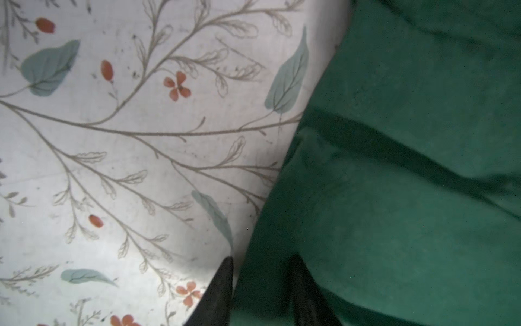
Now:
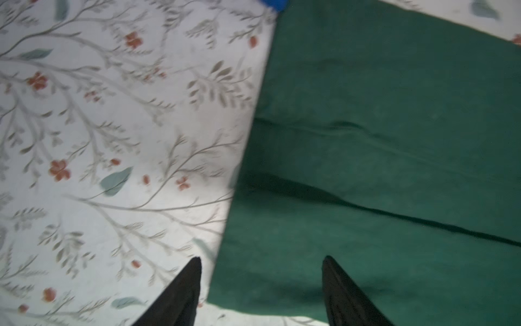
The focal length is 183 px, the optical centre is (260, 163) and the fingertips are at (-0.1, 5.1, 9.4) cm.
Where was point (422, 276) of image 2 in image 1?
out of view
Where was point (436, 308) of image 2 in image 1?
out of view
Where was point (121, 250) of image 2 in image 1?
[70, 196]
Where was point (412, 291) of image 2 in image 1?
out of view
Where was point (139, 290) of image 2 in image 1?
[103, 260]
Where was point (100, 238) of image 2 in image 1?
[32, 171]
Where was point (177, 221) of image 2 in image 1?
[166, 157]
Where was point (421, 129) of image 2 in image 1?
out of view
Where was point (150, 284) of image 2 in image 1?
[121, 254]
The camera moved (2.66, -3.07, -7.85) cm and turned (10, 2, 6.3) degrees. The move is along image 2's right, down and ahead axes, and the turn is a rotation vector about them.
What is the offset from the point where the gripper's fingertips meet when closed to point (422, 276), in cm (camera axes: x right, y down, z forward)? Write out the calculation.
In image 1: out of view, so can't triangulate
Depth ≈ 15.8 cm
Right of the camera ≈ 14.0 cm
Down from the camera ≈ 9.2 cm
Offset = (right, down, depth) − fingertips = (14.0, 9.2, 15.8) − (-0.1, 5.1, 9.4) = (14.1, 4.1, 6.4) cm
If I closed now, would that point be between the fingertips? no
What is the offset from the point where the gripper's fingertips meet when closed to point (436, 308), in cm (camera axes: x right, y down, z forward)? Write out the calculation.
In image 1: out of view, so can't triangulate
Depth ≈ 15.9 cm
Right of the camera ≈ 15.3 cm
Down from the camera ≈ 11.8 cm
Offset = (right, down, depth) − fingertips = (15.3, 11.8, 15.9) − (-0.1, 5.1, 9.4) = (15.4, 6.7, 6.5) cm
If I closed now, would that point be between the fingertips? no
